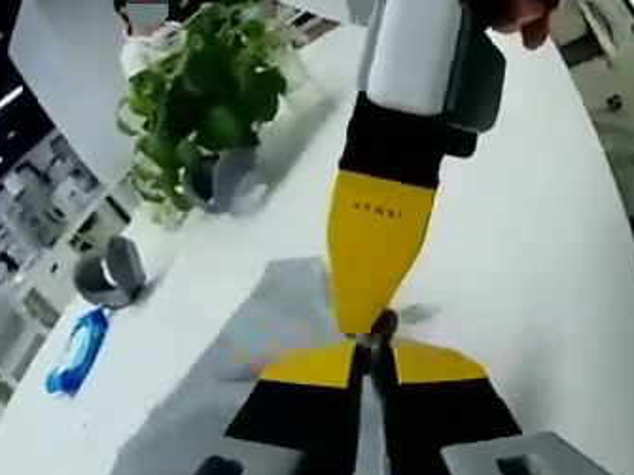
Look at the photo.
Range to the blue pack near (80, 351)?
57.6 cm
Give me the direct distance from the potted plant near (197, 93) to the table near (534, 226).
53.1 cm
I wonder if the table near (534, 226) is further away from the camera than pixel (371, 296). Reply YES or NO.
YES
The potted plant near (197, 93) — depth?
58.9 cm
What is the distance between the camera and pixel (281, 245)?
45.8 cm
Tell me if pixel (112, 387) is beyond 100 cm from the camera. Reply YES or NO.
NO
